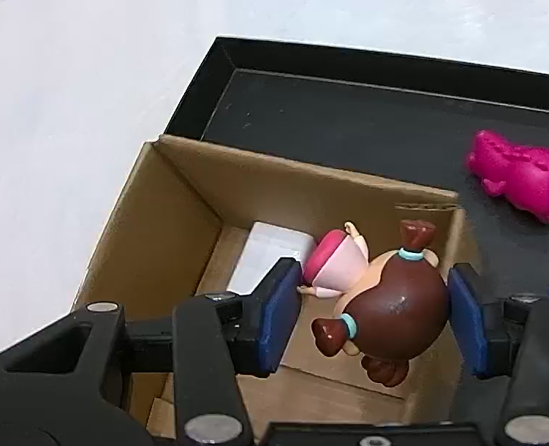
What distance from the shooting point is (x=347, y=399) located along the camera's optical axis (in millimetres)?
277

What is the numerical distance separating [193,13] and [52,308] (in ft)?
0.850

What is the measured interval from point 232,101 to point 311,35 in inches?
3.01

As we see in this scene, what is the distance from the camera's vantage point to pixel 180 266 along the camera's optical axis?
30.6 cm

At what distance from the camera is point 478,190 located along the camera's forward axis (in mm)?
301

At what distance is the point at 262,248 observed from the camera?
0.987 ft

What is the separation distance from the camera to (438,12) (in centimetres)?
35.7

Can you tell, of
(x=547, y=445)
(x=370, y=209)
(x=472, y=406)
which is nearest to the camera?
(x=547, y=445)

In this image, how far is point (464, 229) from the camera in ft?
0.658

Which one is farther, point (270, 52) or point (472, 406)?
point (270, 52)

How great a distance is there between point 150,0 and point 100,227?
8.31 inches

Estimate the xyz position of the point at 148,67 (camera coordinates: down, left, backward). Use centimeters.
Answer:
(-12.1, 10.5, -42.1)

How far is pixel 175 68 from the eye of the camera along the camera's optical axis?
412mm

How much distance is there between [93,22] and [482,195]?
0.375 m

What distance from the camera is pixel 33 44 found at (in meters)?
0.482

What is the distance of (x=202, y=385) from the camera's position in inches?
2.88

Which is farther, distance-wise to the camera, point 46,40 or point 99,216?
point 46,40

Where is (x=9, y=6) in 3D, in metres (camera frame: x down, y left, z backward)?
(-0.223, 0.307, -0.523)

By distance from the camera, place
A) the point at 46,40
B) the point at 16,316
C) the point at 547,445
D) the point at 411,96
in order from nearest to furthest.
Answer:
the point at 547,445 → the point at 411,96 → the point at 16,316 → the point at 46,40

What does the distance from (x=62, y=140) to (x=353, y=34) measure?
0.248 m

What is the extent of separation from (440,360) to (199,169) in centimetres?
14.6

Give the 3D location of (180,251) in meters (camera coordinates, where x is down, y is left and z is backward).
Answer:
(0.017, 0.053, -0.303)

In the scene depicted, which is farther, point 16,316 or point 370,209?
point 16,316
